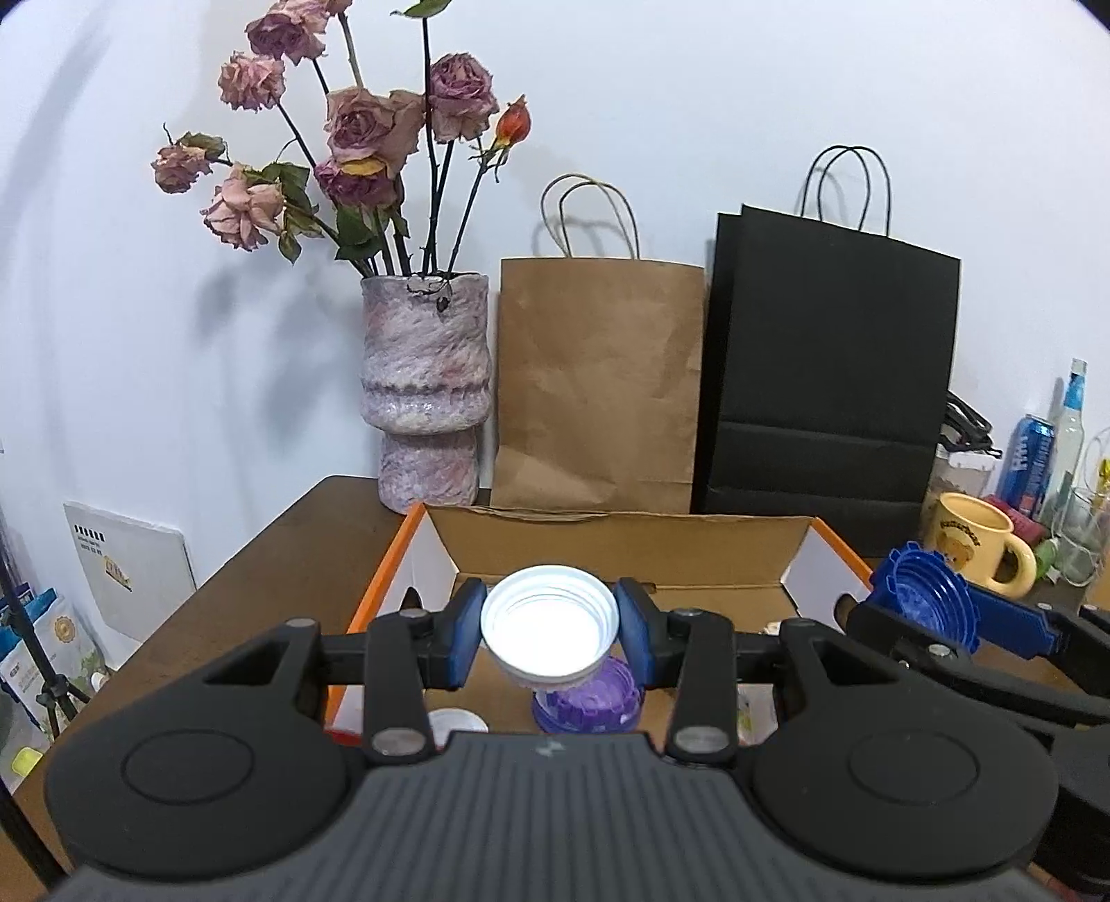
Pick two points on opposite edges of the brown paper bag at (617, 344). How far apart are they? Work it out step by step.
Real size ≈ 20.1 cm
Edge pixels: (498, 339), (700, 349)
Size in pixels = √((700 - 498)² + (349 - 339)²) = 202 px
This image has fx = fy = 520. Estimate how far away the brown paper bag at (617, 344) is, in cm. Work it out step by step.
Depth = focal length · real size / size in pixels = 520 · 20.1 / 202 = 51.7 cm
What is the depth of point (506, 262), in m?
0.490
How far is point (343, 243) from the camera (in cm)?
41.3
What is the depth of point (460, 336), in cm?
45.0
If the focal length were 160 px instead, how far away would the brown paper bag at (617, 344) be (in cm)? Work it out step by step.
Depth = focal length · real size / size in pixels = 160 · 20.1 / 202 = 15.9 cm
